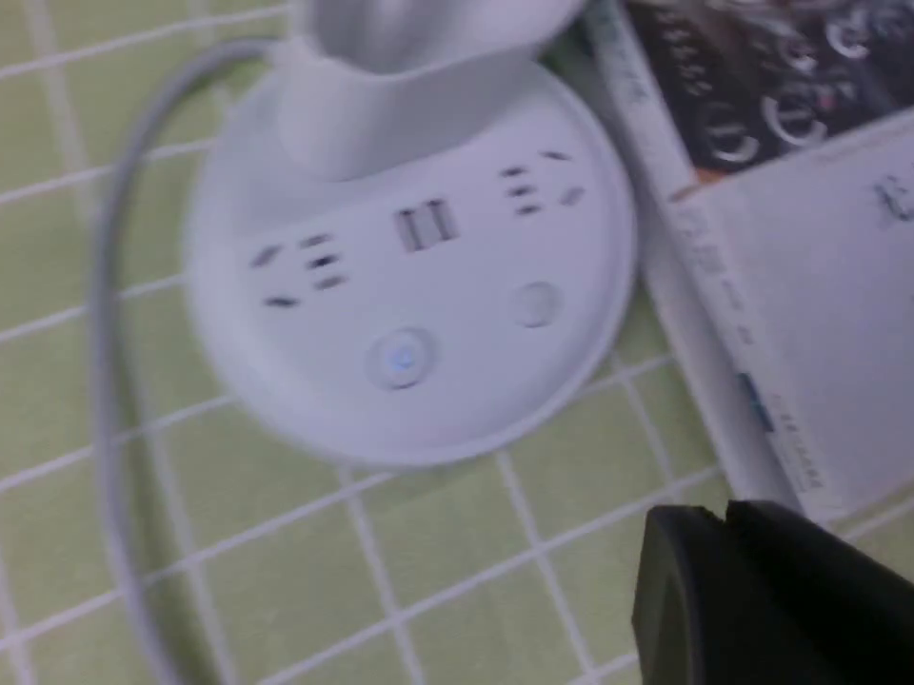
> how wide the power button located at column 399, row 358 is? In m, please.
0.018m
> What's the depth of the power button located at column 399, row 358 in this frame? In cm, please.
23.9cm
